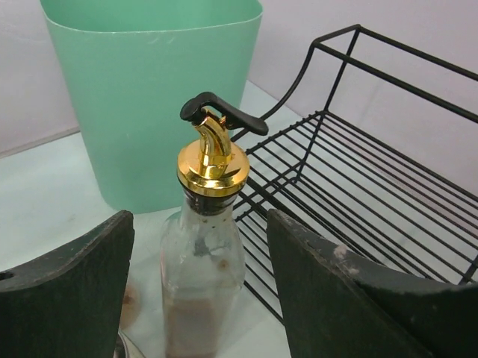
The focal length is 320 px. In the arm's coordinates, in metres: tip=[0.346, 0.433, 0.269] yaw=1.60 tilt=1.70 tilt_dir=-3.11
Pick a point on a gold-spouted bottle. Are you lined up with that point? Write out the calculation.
Gold-spouted bottle: pixel (202, 253)
Going straight down, the gripper lands at: (193, 280)
Error right in the picture ~ 0.004 m
Error up in the picture ~ 0.006 m
Picture right, in the arm's axes = (cos(yaw), sin(yaw)) = (cos(1.60), sin(1.60)) = (-0.029, 1.000)
Picture up, in the arm's axes = (-sin(yaw), cos(yaw)) = (-1.000, -0.029)
Move = error right * picture right + error up * picture up = 0.004 * (-0.029, 1.000) + 0.006 * (-1.000, -0.029) = (-0.006, 0.004) m
Goal = tip + move = (0.346, 0.433) + (-0.006, 0.004) = (0.340, 0.437) m
Distance to move = sqrt((-0.006)**2 + 0.004**2) = 0.007 m
Lined up (within 0.02 m)? 0.007 < 0.02, so yes
